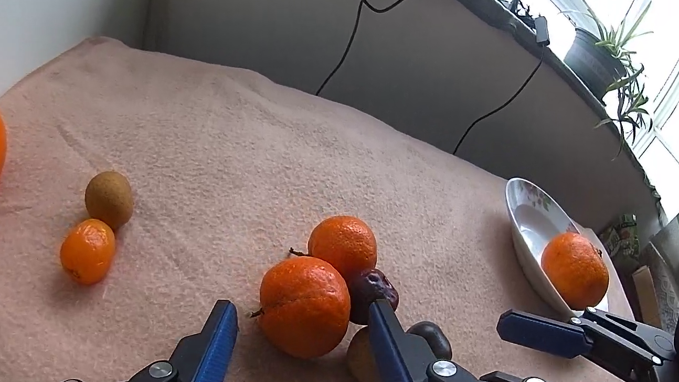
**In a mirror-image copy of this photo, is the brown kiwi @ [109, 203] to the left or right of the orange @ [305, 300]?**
Right.

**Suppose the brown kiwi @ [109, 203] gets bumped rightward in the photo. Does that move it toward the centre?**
Yes.

